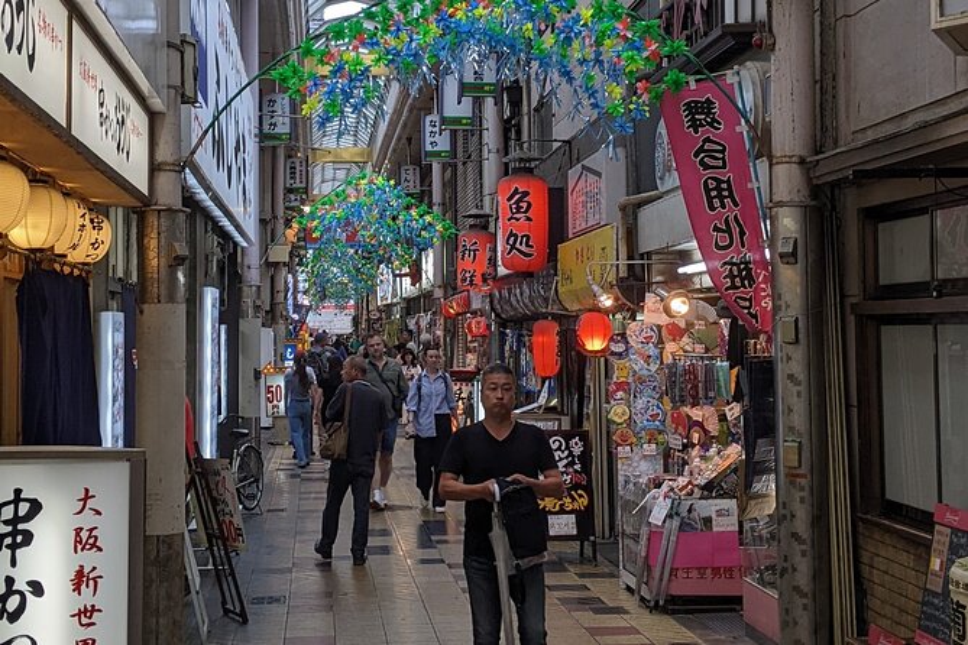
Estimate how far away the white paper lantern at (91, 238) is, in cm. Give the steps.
Opposite edges: (103, 216), (77, 264)
Real span ≈ 35.3 cm
Span in pixels = √((103 - 77)² + (264 - 216)²) = 55 px
Focal length ≈ 1140 px
Depth = focal length × real span / span in pixels = 1140 × 35.3 / 55 = 731.7 cm
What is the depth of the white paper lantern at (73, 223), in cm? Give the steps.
Opposite edges: (80, 201), (66, 256)
Real span ≈ 35.5 cm
Span in pixels = √((80 - 66)² + (256 - 201)²) = 57 px
Depth = focal length × real span / span in pixels = 1140 × 35.5 / 57 = 710.0 cm
